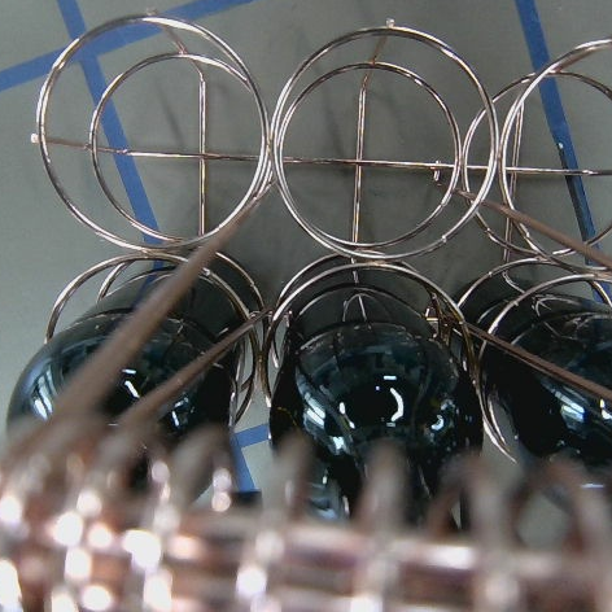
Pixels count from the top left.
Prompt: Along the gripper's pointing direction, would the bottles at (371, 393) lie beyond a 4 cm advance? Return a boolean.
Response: false

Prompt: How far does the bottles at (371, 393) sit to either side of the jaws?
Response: Approximately 0.5 cm to the right.

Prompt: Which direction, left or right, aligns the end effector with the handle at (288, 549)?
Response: Pretty sure it's left.

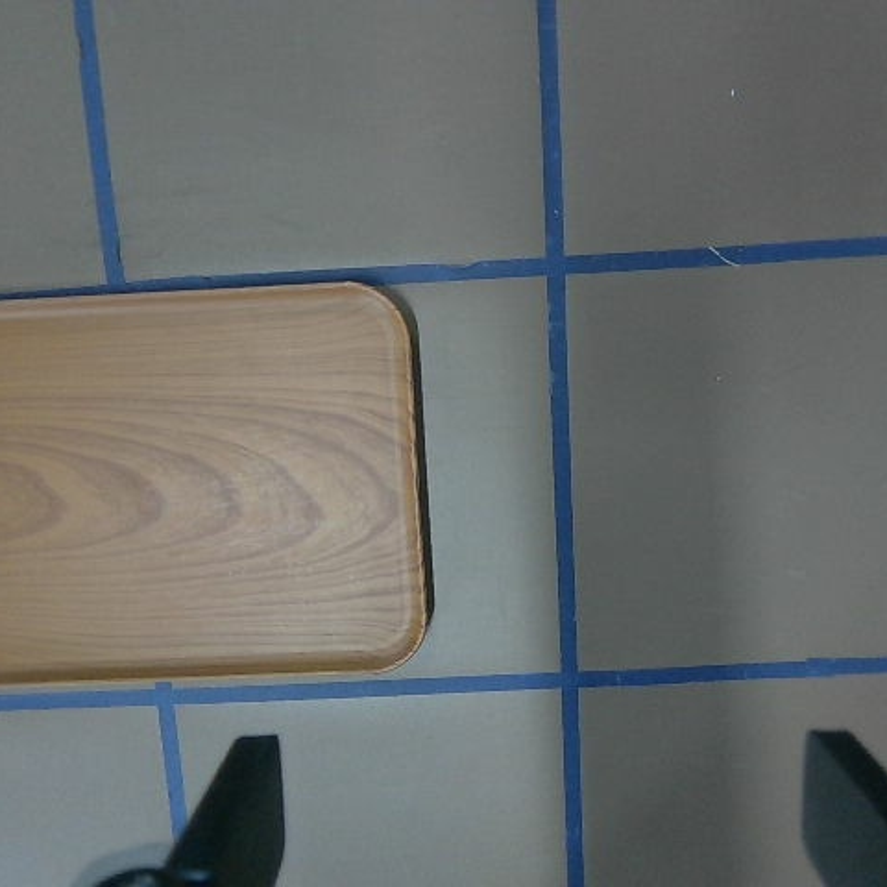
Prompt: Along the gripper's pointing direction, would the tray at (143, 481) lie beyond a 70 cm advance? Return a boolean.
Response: false

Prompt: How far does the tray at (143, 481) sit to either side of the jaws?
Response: Approximately 20.3 cm to the left.

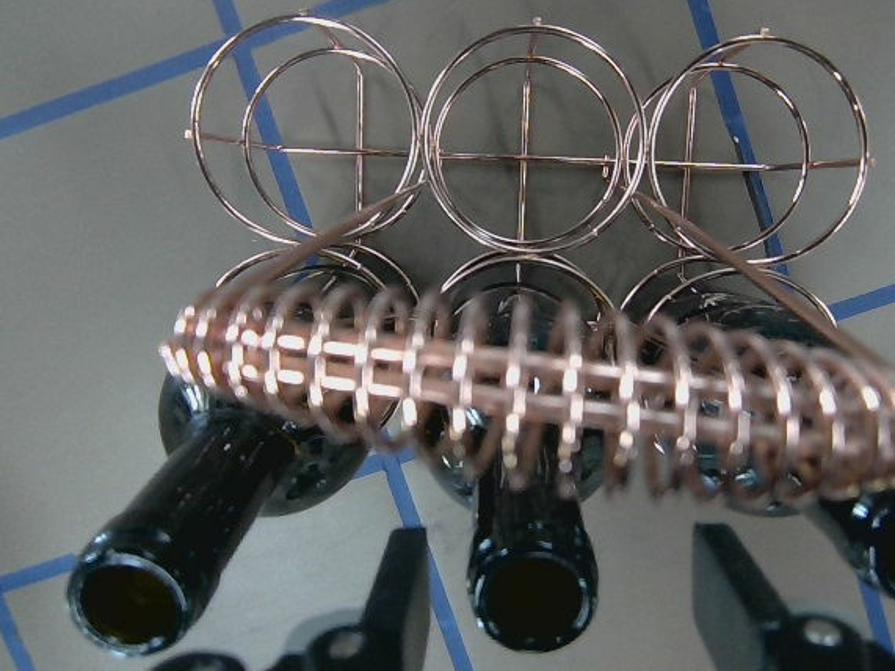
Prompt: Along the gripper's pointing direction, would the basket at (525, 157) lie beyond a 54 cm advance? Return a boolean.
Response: false

